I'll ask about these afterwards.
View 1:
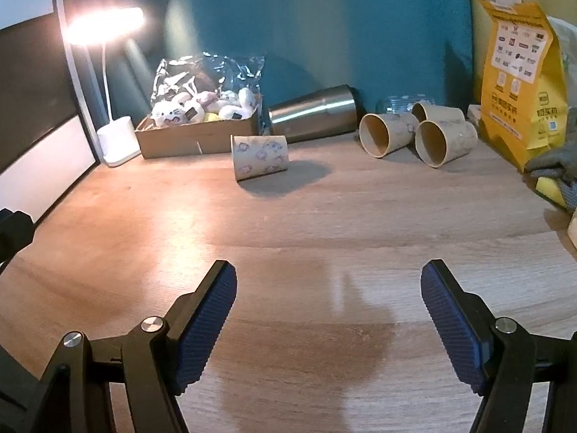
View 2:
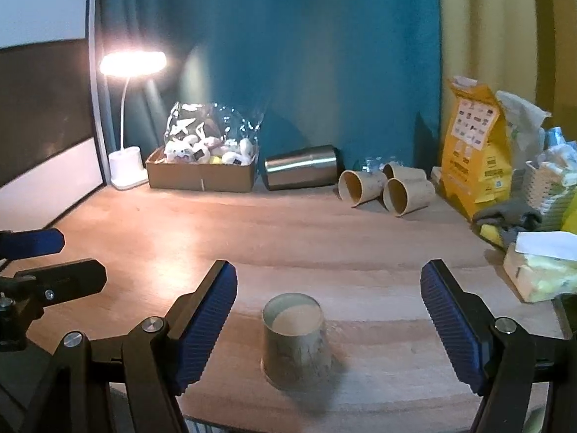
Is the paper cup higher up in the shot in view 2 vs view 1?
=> No
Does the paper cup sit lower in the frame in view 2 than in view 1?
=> Yes
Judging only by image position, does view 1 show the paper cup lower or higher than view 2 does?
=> Higher
